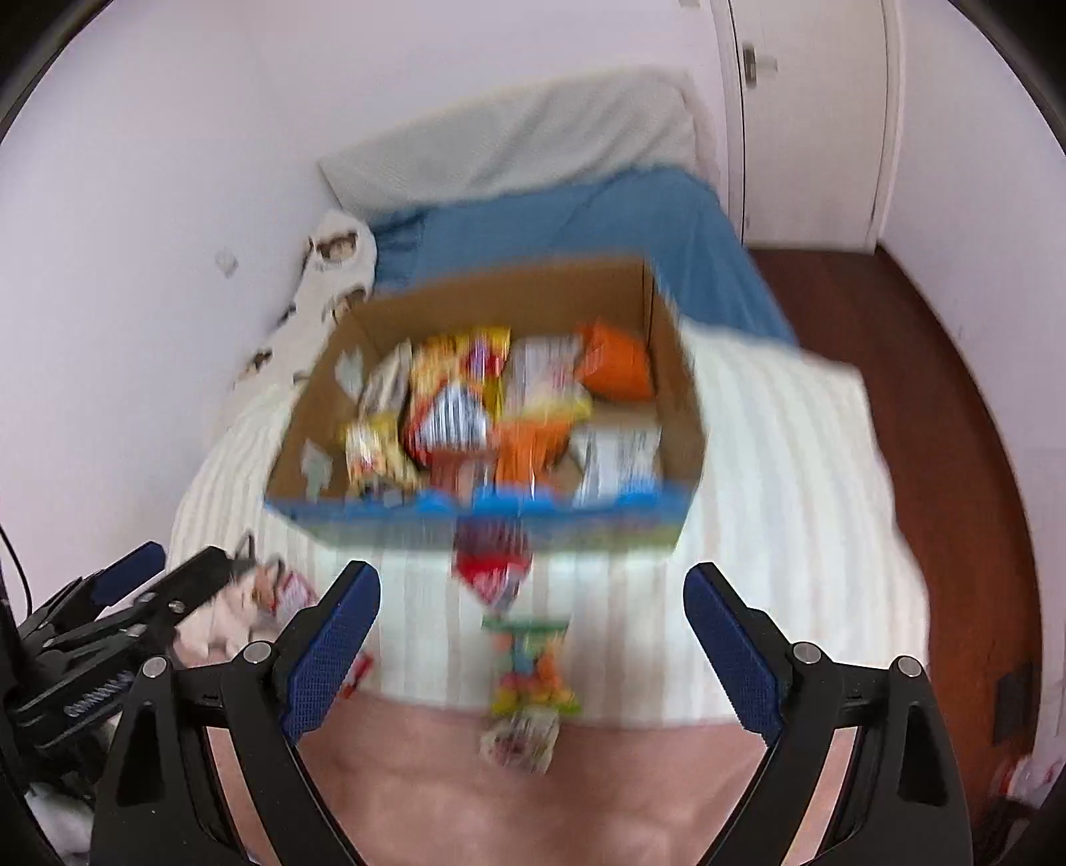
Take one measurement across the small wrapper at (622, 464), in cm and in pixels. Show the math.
Real span ≈ 6.6 cm
Endpoints: (580, 465), (655, 464)
Span in the image = √((655 - 580)² + (465 - 464)²) = 75 px
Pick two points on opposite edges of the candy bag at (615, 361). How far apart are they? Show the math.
Real span ≈ 6.9 cm
Endpoints: (581, 355), (649, 368)
Span in the image = √((649 - 581)² + (368 - 355)²) = 69 px
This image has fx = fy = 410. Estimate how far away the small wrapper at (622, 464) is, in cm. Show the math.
Depth = focal length · real span / span in the image = 410 · 6.6 / 75 = 36.1 cm
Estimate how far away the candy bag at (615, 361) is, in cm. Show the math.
Depth = focal length · real span / span in the image = 410 · 6.9 / 69 = 41.0 cm
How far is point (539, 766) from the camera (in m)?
0.287
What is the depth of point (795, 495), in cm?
34.0
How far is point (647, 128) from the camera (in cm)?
122.5
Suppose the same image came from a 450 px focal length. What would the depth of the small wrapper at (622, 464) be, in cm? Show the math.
Depth = focal length · real span / span in the image = 450 · 6.6 / 75 = 39.6 cm
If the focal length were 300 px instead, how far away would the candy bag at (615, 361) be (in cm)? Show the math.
Depth = focal length · real span / span in the image = 300 · 6.9 / 69 = 30.0 cm
